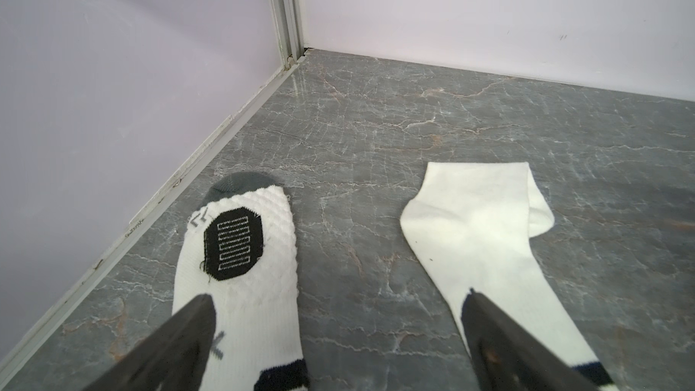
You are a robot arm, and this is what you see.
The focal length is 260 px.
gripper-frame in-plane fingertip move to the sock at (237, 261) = 2.8 inches to the left and 2.3 inches down
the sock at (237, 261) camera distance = 7.4 inches
